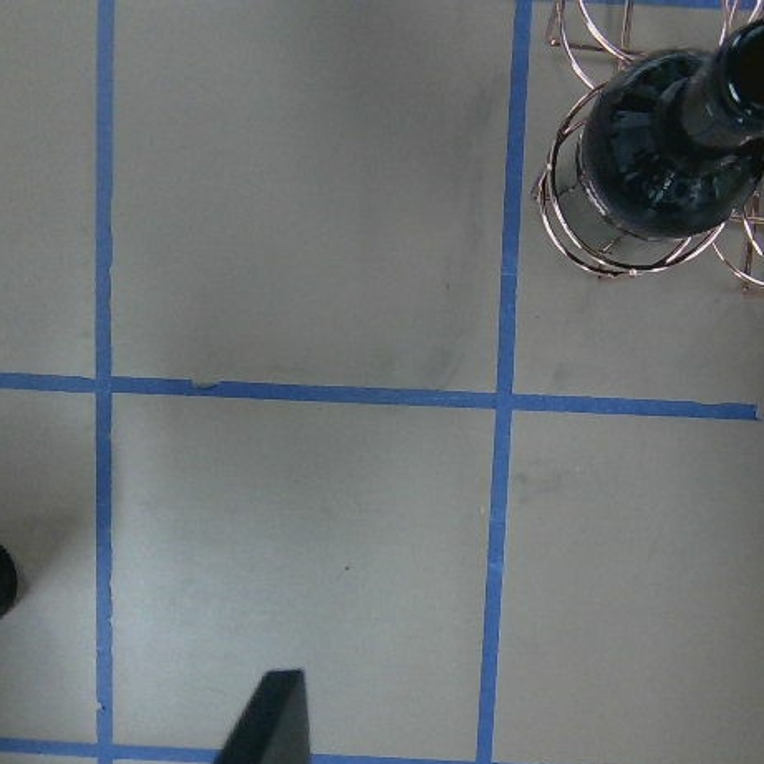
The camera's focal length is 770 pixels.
Query: In the wrist camera's image, what's the vertical gap between the bottle at pixel x=672, y=145 and the gripper's pointing direction (mm)? Leave out the unit. Positive means down.
Result: -137
Query: How far is the bottle at pixel x=672, y=145 displaced sideways from the gripper fingers (mm)? Leave out the unit. Positive means left.
Result: -55
Query: How far must the jaws travel forward to reach the level of the bottle at pixel x=672, y=145 (mm)? Leave out the unit.
Result: 121
